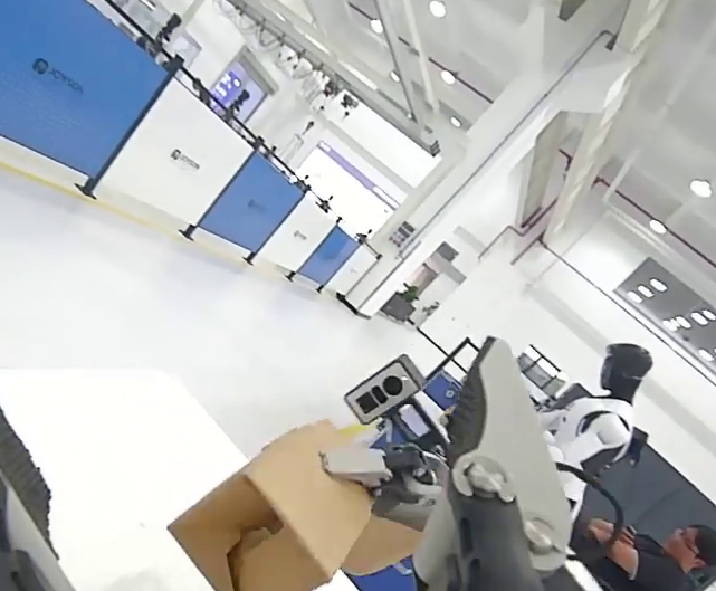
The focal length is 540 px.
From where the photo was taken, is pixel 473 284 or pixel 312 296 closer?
pixel 312 296

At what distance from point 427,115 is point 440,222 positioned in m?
1.473

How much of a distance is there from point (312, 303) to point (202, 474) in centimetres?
620.8

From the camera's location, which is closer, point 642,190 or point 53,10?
point 53,10

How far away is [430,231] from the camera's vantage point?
6.430 m

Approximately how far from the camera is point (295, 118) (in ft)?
22.302

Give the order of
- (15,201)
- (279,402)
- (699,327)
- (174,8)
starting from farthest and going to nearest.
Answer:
(699,327) → (174,8) → (279,402) → (15,201)

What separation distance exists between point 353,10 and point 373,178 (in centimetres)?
233.8

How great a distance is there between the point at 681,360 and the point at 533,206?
107.12 inches

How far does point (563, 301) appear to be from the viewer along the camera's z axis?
7.726 meters

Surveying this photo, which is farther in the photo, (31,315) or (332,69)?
(332,69)

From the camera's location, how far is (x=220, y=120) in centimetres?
429.8

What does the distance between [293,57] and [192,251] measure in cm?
337.0

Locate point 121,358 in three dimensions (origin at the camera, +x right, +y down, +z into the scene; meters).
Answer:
(-1.033, 0.270, 2.209)

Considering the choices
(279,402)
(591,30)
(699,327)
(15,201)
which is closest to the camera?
(15,201)

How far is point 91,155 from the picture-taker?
3520 mm

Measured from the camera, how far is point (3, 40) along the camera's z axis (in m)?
2.586

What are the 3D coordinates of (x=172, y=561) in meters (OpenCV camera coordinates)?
(-0.188, 0.275, 0.508)

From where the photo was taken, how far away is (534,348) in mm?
7704

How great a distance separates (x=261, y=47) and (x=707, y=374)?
6876 mm

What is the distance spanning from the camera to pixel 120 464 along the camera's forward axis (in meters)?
0.566

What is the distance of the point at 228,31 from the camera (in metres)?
6.647

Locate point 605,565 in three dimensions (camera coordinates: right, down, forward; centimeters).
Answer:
(129.4, 140.9, 288.7)
